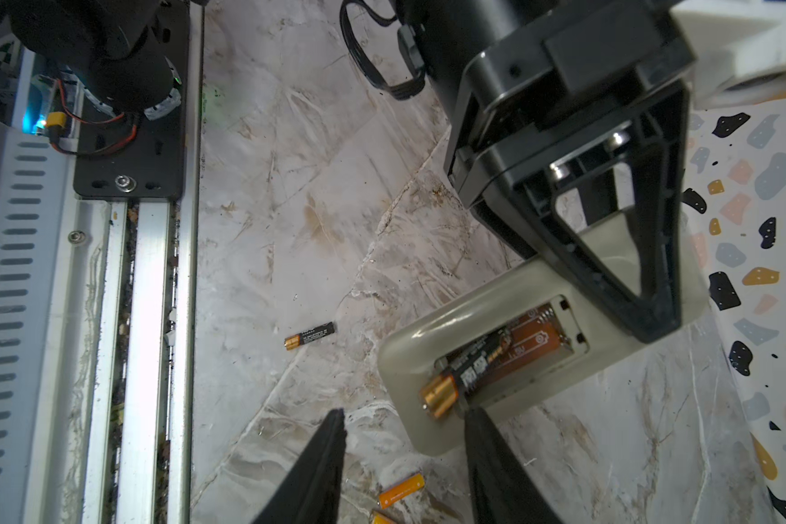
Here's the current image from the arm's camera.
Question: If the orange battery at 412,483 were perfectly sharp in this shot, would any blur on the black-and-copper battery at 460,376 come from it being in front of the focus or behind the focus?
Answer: in front of the focus

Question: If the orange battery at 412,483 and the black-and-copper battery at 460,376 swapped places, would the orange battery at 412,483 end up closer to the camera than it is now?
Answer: yes

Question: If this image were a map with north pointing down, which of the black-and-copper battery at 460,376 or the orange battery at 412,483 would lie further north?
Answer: the orange battery

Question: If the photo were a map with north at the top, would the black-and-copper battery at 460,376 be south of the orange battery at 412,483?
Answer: no

